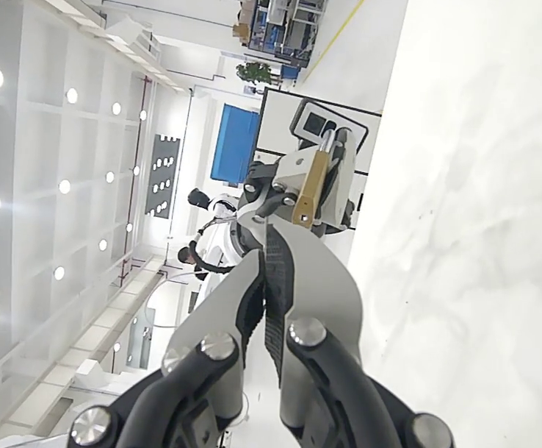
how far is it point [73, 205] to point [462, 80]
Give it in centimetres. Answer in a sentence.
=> Going straight from point [73, 205] to point [462, 80] covers 577 centimeters.
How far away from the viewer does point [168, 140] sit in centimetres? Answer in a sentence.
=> Seen from the camera, point [168, 140] lies at a depth of 662 centimeters.
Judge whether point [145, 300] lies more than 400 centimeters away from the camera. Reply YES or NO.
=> YES
